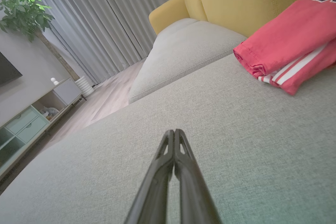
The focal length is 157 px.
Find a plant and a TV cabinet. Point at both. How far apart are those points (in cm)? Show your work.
Plant: pixel (27, 13), depth ≈ 226.7 cm
TV cabinet: pixel (16, 125), depth ≈ 169.5 cm
Difference across the image ≈ 176.9 cm
Depth difference = 226.7 − 169.5 = 57.2 cm
Total distance = √(difference across the image² + depth difference²) = √(176.9² + 57.2²) = 185.9 cm
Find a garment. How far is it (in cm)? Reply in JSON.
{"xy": [299, 42], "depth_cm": 19.5}
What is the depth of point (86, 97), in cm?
311.1
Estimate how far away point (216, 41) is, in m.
0.60
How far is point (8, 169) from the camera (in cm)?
151.5
